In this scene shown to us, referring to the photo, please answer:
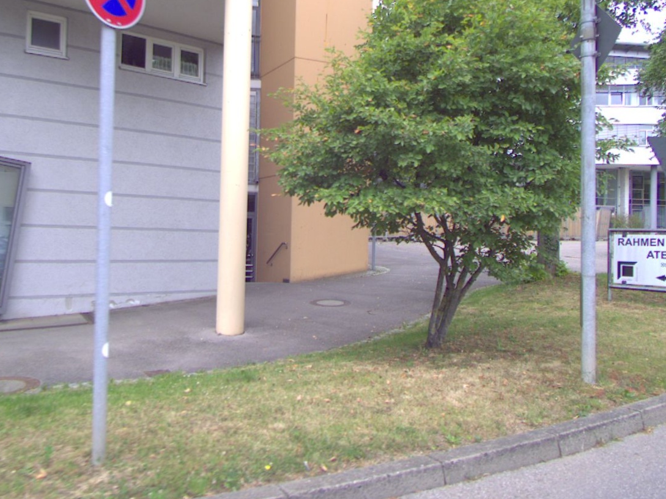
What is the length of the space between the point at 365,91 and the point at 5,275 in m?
6.71

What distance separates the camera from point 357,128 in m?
5.78

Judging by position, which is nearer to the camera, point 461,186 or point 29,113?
point 461,186

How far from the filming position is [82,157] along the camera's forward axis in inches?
395

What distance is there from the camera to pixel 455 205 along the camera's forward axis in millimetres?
5608

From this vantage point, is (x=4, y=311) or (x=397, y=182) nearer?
(x=397, y=182)

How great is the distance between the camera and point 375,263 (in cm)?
1557

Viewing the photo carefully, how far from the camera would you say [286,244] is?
48.2ft

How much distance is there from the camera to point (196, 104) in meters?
11.5

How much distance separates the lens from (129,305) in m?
10.6

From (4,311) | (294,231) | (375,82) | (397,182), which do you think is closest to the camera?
(375,82)

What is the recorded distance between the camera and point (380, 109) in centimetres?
524

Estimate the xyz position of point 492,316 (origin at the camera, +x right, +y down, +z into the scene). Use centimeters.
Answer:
(213, 87, 869)

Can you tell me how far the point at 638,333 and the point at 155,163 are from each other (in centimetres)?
798

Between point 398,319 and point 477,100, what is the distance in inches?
178

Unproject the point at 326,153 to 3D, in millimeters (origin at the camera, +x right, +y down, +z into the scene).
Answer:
(-67, -905, 5965)

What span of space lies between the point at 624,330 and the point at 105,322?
272 inches

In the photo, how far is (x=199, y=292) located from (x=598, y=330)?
703 centimetres

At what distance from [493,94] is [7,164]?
7.55 meters

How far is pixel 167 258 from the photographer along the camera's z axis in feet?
36.8

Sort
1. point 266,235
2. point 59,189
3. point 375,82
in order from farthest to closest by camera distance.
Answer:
1. point 266,235
2. point 59,189
3. point 375,82

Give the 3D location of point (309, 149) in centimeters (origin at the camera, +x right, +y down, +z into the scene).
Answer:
(-26, -103, 650)
